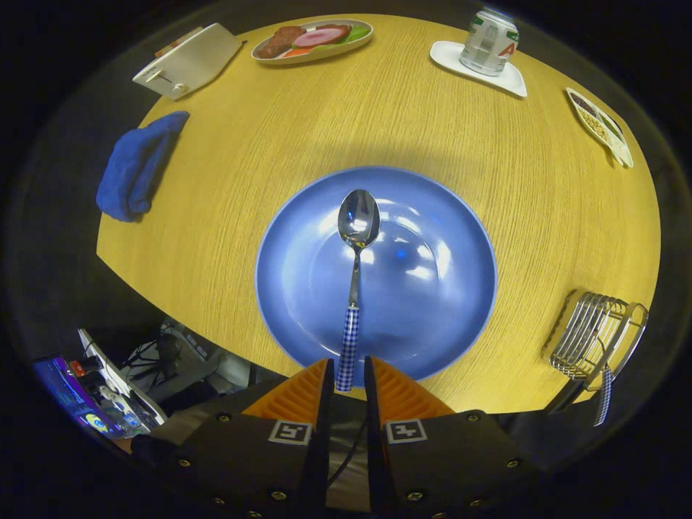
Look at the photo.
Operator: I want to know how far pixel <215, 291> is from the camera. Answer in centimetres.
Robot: 23.9 centimetres
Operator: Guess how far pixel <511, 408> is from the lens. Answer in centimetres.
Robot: 18.1 centimetres
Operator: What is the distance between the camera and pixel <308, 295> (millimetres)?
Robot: 210 millimetres
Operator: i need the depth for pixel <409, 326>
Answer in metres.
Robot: 0.195 metres
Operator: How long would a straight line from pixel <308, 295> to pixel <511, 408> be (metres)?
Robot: 0.300 metres
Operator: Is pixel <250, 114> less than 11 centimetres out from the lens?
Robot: Nope
